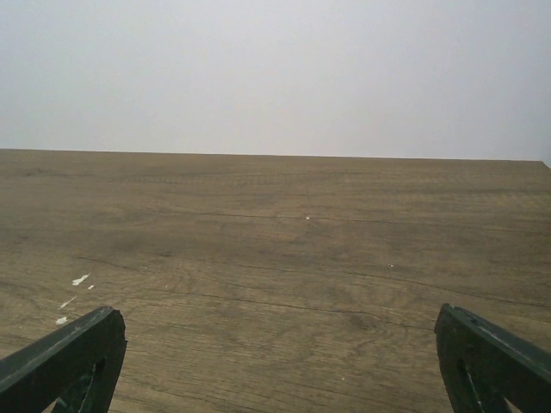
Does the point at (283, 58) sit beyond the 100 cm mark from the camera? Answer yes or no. no
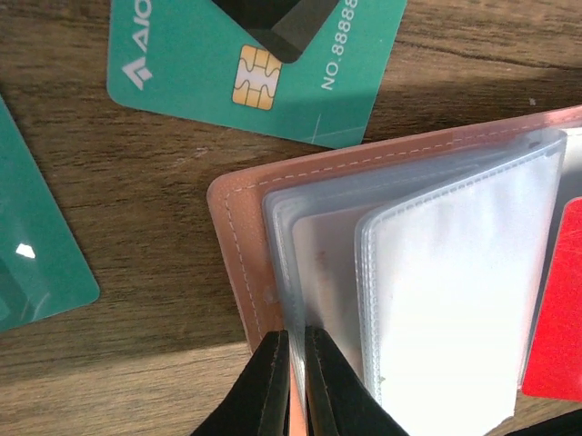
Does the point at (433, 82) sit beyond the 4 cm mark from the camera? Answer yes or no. yes
